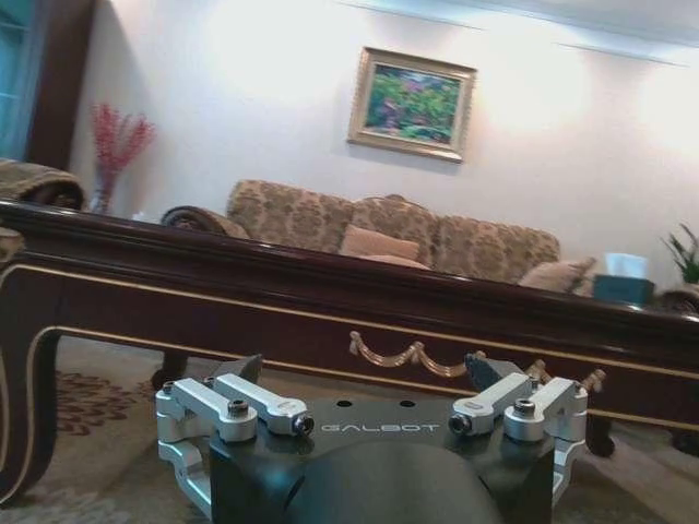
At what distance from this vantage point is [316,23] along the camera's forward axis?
2934mm

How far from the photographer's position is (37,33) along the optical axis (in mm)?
2461

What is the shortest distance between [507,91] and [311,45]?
1390 millimetres

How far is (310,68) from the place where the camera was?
2.924 meters

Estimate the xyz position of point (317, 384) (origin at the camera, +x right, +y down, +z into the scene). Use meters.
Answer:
(-0.109, 0.497, 1.772)

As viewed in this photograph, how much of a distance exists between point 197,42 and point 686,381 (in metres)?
3.192

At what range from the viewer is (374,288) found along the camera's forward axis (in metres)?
0.729

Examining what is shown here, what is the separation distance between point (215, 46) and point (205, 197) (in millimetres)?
1040

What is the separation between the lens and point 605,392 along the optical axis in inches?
29.86

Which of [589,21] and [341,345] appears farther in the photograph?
[589,21]

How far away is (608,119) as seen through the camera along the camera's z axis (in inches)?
117.17

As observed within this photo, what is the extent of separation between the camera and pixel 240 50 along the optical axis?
2.911 metres

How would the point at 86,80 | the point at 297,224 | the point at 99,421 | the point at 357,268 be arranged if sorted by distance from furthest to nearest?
the point at 86,80, the point at 297,224, the point at 99,421, the point at 357,268

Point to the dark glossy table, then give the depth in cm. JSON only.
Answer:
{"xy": [220, 296], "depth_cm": 72.9}

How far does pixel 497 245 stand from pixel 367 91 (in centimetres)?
135.6

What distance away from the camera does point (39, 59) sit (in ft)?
8.085

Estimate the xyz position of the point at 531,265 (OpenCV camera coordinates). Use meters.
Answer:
(1.137, 0.007, 2.588)

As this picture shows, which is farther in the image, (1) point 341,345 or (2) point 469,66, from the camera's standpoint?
(2) point 469,66
